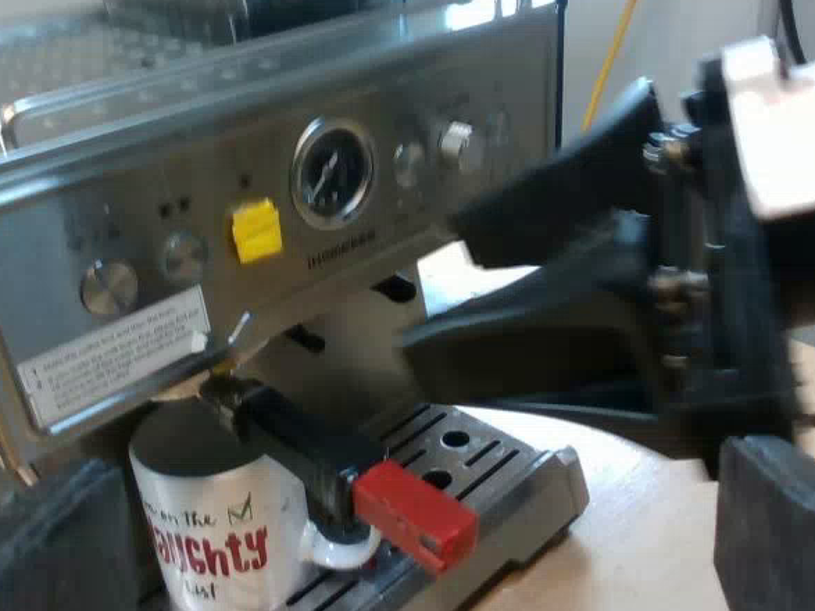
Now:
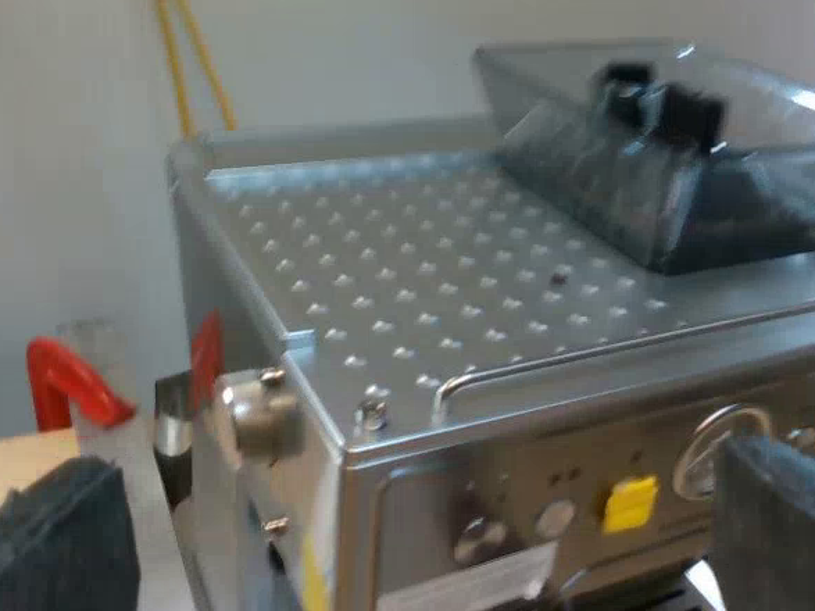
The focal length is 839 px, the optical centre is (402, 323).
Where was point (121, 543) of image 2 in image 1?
on the gripper
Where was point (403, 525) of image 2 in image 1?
[8, 273]
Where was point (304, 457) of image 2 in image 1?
out of view
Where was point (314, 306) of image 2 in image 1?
out of view
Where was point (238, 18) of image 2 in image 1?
out of view
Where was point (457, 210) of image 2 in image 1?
[53, 51]
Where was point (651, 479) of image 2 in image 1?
[268, 202]
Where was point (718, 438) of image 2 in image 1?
[327, 164]
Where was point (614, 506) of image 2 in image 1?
[239, 233]
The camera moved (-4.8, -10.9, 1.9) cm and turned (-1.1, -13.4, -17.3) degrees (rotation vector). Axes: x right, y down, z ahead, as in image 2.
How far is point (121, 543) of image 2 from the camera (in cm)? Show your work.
Same point in image 1: it moves with the camera, so can't triangulate
Estimated depth ≈ 11.7 cm
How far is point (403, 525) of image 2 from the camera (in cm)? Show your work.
Same point in image 1: (8, 273)
Lens distortion: small
Without the rotation = (8, 273) rotated by (1.1, 13.4, 17.3) degrees = (256, 182)
Disparity in y = 182 - 525 = -343 px
Pixels from centre = 182 - 323 = -141 px
Depth = (focal length * move down - pixels from centre * move ahead) / disparity = (839 * (-10.9) - (-141) * 1.9) / (-343) = (-9145.1 - (-267.9)) / (-343) = -8877.2 / (-343) = 25.9 cm
